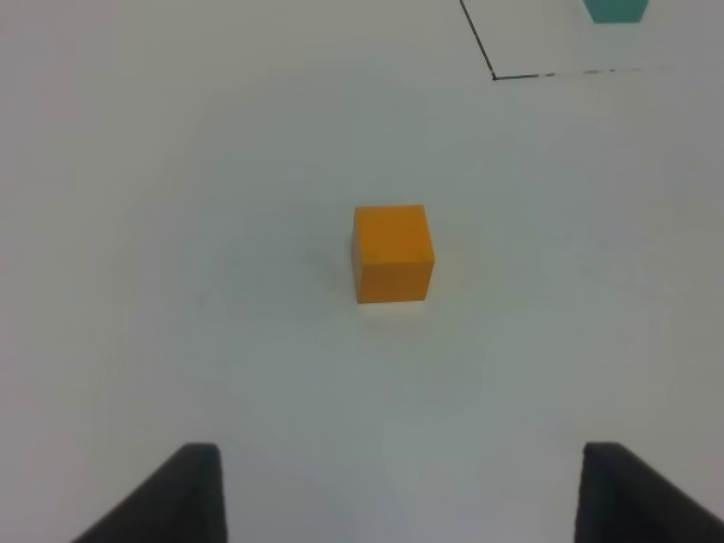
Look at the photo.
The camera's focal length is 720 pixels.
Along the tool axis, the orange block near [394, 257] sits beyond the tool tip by 0.259 metres.
